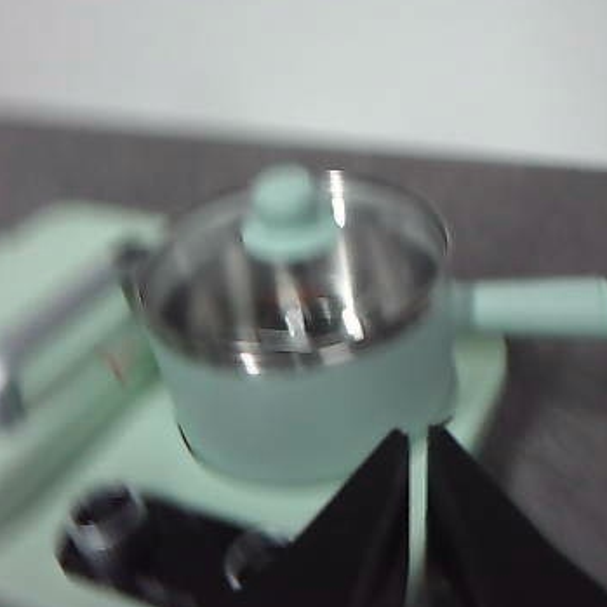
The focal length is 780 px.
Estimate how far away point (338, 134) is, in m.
0.850
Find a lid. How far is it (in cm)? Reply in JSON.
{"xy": [298, 270], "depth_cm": 37.7}
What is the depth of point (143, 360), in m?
0.441
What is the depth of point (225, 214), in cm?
43.8
